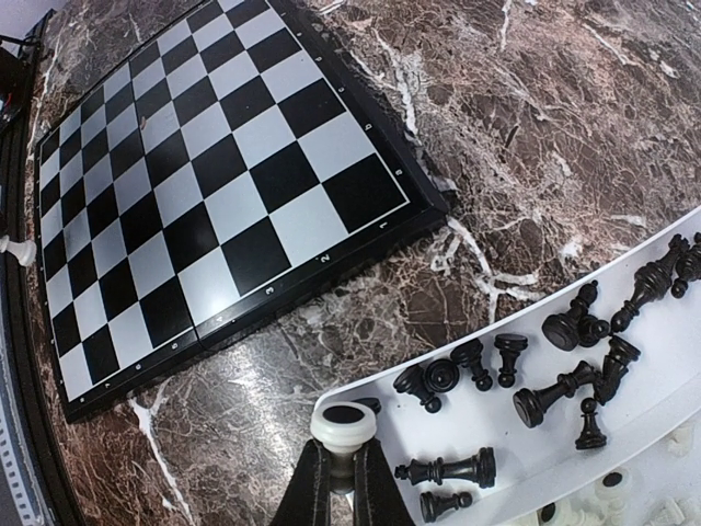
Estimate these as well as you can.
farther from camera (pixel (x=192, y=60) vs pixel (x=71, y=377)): pixel (x=192, y=60)
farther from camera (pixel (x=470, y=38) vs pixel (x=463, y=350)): pixel (x=470, y=38)
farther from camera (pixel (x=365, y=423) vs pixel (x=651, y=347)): pixel (x=651, y=347)
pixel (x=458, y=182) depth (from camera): 18.6cm
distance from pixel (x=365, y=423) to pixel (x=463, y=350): 9.1cm
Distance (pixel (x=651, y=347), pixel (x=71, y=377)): 34.8cm
